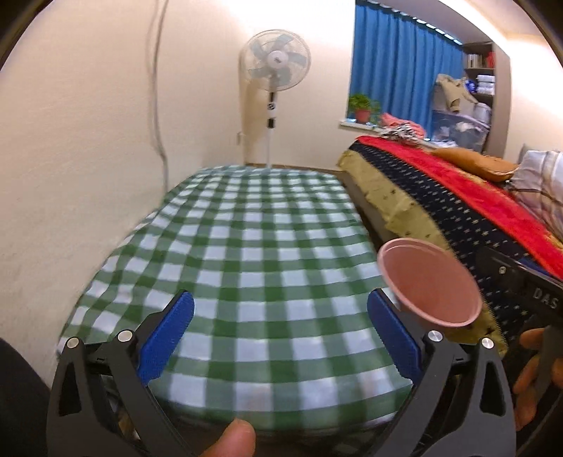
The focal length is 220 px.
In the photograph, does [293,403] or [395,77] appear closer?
[293,403]

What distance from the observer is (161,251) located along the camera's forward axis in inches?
12.30

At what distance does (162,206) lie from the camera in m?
0.412

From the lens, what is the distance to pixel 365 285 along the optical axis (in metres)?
0.292

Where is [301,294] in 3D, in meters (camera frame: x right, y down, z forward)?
(0.026, 0.086, 0.280)

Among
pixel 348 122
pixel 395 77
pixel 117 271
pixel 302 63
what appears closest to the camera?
pixel 117 271

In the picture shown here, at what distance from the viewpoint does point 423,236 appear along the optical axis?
51.4 centimetres

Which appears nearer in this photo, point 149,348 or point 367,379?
point 149,348

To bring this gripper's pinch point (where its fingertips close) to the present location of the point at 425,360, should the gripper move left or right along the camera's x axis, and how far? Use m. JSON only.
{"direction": "right", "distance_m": 0.052}

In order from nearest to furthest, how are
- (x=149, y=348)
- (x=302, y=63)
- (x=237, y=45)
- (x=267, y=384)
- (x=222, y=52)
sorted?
1. (x=149, y=348)
2. (x=267, y=384)
3. (x=222, y=52)
4. (x=237, y=45)
5. (x=302, y=63)

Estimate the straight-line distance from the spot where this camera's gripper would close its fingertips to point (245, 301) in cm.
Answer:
15.4

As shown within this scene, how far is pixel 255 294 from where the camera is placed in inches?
10.91

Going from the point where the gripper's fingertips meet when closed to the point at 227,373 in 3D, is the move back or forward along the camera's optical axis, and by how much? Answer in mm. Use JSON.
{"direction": "forward", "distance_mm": 44}

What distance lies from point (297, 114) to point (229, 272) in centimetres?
153.6

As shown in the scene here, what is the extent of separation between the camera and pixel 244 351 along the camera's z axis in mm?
200

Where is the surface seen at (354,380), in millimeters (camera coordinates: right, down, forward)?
(74, 151, 170)

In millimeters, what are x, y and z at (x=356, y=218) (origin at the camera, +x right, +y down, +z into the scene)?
(169, -26, 468)

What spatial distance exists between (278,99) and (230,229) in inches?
55.81

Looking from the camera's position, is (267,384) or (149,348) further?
(267,384)

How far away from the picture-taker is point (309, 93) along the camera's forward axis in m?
1.410

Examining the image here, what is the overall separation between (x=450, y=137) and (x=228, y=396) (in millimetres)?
2764

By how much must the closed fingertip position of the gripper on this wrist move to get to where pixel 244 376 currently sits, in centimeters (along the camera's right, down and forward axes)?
(-3.5, 10.7, 4.3)

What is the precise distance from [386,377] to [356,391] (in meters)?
0.038

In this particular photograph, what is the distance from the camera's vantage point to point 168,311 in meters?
0.082

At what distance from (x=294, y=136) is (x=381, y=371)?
65.92 inches

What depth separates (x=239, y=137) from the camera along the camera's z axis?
136.8cm

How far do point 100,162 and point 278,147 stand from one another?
1.523 m
